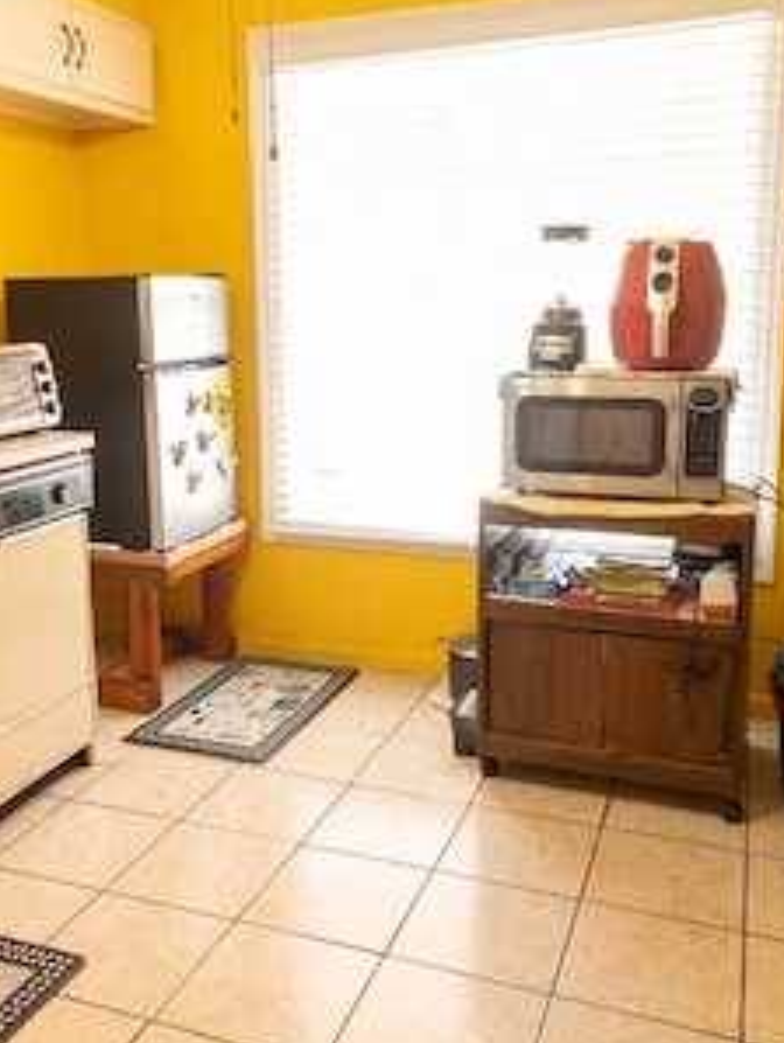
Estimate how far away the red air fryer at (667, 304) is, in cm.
256.8
